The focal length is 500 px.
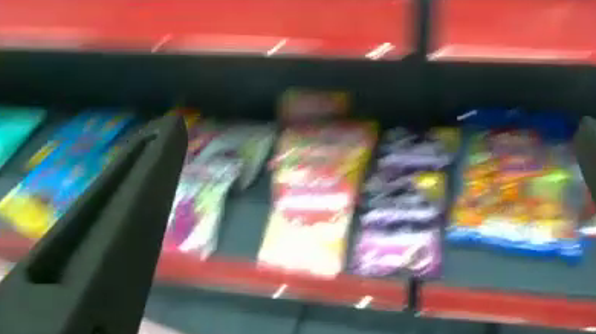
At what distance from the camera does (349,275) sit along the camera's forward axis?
63.6 centimetres

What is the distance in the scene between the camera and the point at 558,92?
0.687m

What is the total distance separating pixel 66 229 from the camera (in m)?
0.092

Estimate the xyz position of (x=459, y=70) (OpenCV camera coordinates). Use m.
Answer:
(0.240, -0.140, 0.700)

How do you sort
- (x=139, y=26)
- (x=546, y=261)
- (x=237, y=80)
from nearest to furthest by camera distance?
1. (x=139, y=26)
2. (x=546, y=261)
3. (x=237, y=80)

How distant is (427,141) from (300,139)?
0.196 m

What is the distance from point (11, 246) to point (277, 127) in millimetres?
428

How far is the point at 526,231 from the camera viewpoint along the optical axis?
1.956 ft

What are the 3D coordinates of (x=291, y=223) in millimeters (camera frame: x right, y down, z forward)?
(-4, 78, 680)

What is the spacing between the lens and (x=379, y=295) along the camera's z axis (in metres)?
0.632

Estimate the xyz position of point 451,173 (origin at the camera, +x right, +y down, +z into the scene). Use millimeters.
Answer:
(223, 10, 687)

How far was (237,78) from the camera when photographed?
814 millimetres

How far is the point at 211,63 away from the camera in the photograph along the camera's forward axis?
0.803 meters

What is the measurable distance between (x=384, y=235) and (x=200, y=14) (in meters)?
0.395

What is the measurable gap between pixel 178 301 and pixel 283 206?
1.719 ft

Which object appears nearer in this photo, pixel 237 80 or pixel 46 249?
pixel 46 249

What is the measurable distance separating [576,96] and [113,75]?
2.459ft

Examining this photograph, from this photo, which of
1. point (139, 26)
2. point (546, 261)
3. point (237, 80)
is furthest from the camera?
point (237, 80)

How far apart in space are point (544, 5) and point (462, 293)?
1.344 feet

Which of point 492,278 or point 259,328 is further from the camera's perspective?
point 259,328

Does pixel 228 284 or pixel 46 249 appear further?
pixel 228 284

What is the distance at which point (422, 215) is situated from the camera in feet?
2.145

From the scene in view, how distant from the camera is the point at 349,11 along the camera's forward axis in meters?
0.326
